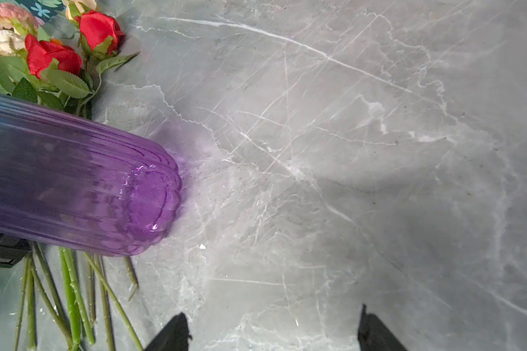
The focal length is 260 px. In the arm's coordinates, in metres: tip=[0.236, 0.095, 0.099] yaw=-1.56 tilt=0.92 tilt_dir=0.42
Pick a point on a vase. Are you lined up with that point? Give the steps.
Vase: pixel (47, 181)
Spot straight below the gripper: (331, 306)
Offset right in the image ≈ -0.149 m
Offset up in the image ≈ 0.071 m
Image right, in the arm's axes = (cos(yaw), sin(yaw)) = (cos(-1.56), sin(-1.56)) = (0.011, -1.000)
Image up, in the arm's axes = (-sin(yaw), cos(yaw)) = (1.000, 0.011)
Move = offset right × image right + offset up × image up = -0.149 × (0.011, -1.000) + 0.071 × (1.000, 0.011) = (0.069, 0.150) m
Goal = tip + move = (0.236, 0.095) + (0.069, 0.150) = (0.305, 0.245) m
Length of the move = √(0.069² + 0.150²) = 0.165 m
Lined up (within 0.02 m)? 0.165 ≥ 0.02, so no
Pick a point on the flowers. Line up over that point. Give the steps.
Flowers: pixel (55, 54)
Spot straight below the gripper: (331, 306)
Offset right in the image ≈ -0.325 m
Offset up in the image ≈ 0.279 m
Image right, in the arm's axes = (cos(yaw), sin(yaw)) = (cos(-1.56), sin(-1.56)) = (0.011, -1.000)
Image up, in the arm's axes = (-sin(yaw), cos(yaw)) = (1.000, 0.011)
Move = offset right × image right + offset up × image up = -0.325 × (0.011, -1.000) + 0.279 × (1.000, 0.011) = (0.275, 0.328) m
Goal = tip + move = (0.236, 0.095) + (0.275, 0.328) = (0.511, 0.423) m
Length of the move = √(0.275² + 0.328²) = 0.428 m
Lined up to begin with (within 0.02 m)? 0.428 ≥ 0.02, so no
